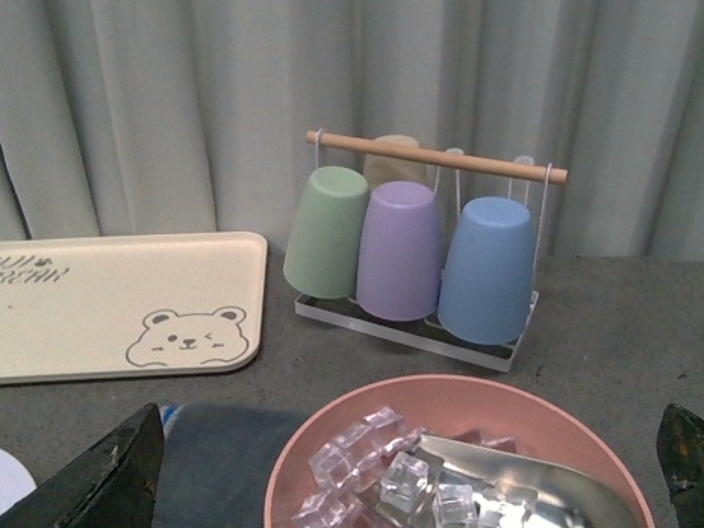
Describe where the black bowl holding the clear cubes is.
The bowl holding the clear cubes is pink, not black, and it is at the bottom of the picture, right of the dark cloth.
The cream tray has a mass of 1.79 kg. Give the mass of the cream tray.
The cream tray has a mass of 1.79 kg.
How far is the point at x=253, y=200 beyond the metal scoop at x=591, y=509 as seen from the camera? [cm] Use a full sentence.
Along the depth axis, the point at x=253, y=200 lies beyond the metal scoop at x=591, y=509 by 44.1cm.
The point at x=679, y=380: less than 40cm from camera? (Y/N)
N
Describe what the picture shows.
A gripper's fingers frame a grey surface with a pink bowl of clear cubes and a metal scoop, a dark cloth, a cream tray with a bear drawing, and a rack of pastel cups in front of a grey curtain.
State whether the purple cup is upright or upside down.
The purple cup is upside down.
